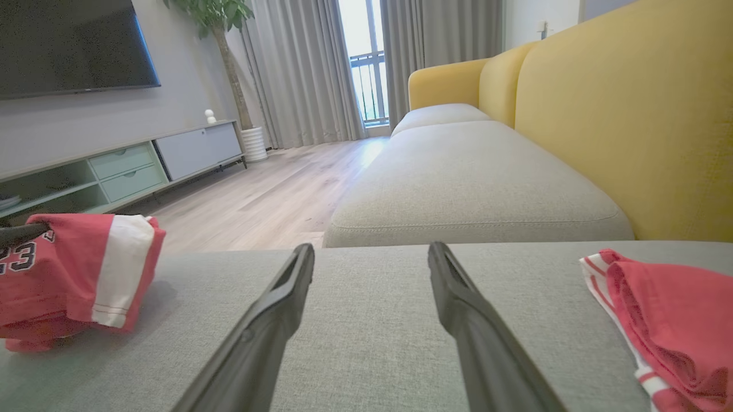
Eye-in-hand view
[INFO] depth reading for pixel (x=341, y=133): 3.69 m
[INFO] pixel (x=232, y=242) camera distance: 1.37 m
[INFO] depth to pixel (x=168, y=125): 2.47 m
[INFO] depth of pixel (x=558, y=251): 0.32 m
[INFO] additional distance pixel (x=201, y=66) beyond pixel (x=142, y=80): 0.65 m
